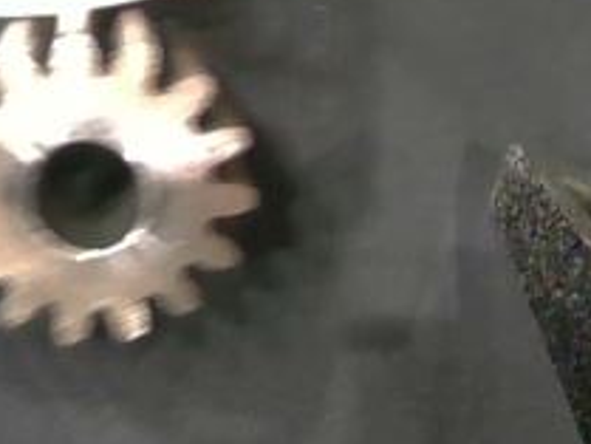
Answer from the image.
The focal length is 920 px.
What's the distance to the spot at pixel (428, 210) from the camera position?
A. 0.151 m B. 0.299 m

A

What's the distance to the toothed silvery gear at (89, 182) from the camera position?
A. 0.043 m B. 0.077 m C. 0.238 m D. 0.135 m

D

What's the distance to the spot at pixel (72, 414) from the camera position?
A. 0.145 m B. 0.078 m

A

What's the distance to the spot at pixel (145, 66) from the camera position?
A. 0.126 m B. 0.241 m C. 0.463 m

A

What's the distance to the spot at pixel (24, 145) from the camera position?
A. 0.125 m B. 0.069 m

A

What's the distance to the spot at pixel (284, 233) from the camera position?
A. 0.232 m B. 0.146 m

B

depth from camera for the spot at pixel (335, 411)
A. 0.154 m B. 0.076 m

A

